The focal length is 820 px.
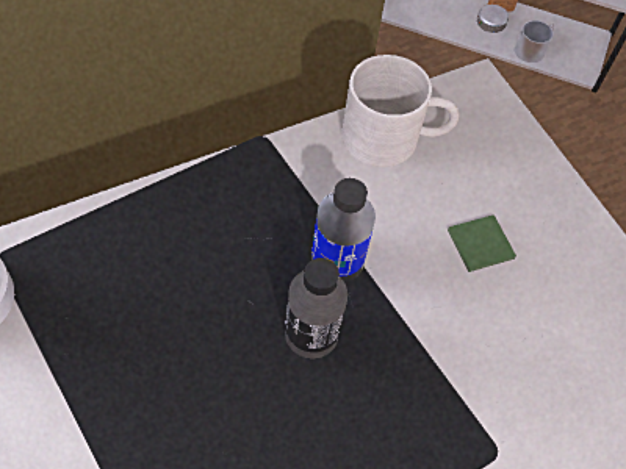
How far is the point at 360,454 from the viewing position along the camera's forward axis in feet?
2.435

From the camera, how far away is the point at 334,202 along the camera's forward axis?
0.749m

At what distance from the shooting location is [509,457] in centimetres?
75.1

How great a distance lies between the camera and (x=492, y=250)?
859 millimetres

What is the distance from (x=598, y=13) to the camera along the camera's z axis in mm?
2446

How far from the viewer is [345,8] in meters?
1.201

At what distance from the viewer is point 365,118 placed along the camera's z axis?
0.857 m

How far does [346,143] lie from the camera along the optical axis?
91.8cm

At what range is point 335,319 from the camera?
727 mm
